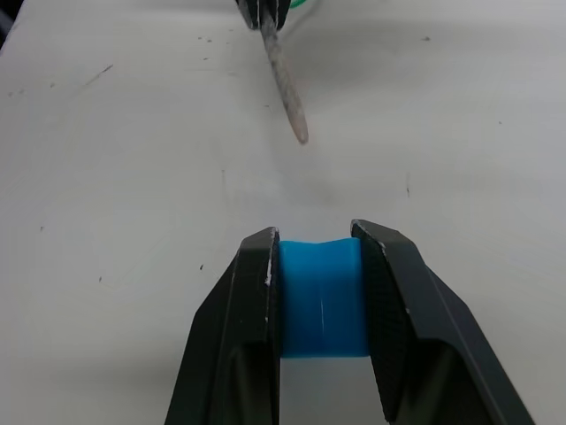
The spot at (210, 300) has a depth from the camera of 7 cm.
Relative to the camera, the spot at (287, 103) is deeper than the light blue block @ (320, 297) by 6 cm.
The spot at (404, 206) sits 12 cm from the camera.
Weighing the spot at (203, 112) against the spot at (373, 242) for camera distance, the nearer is the spot at (373, 242).
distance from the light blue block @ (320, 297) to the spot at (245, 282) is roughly 2 cm
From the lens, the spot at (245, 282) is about 7 cm away.
